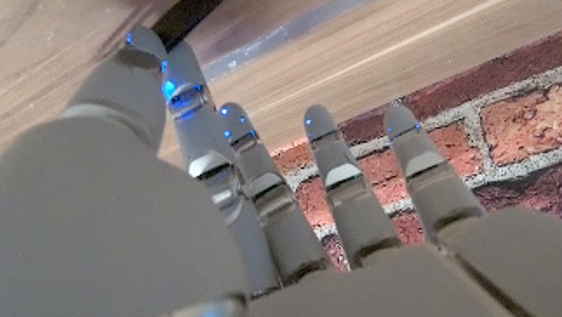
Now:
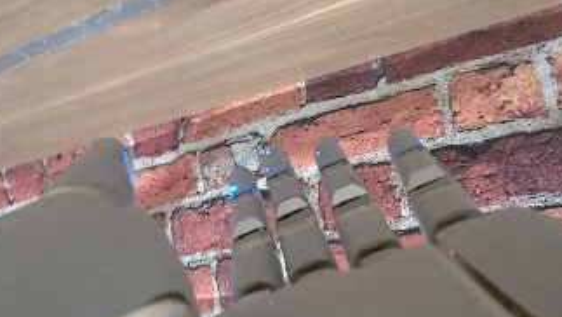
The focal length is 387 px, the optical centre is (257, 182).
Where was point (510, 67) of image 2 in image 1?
[543, 91]
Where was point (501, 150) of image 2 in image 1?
[550, 181]
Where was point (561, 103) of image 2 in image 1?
out of view
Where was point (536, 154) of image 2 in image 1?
out of view
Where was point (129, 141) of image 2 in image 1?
hidden
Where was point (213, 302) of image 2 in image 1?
out of view
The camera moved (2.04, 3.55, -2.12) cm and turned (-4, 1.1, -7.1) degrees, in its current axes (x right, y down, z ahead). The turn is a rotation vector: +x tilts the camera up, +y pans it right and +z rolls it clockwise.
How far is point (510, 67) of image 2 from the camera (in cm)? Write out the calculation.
Match in image 1: (543, 91)
Lens distortion: small, but non-square pixels can throw off triangulation
Depth: about 39.6 cm
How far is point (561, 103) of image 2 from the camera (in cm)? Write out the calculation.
Match in image 1: out of view, so can't triangulate
Depth: about 37.7 cm
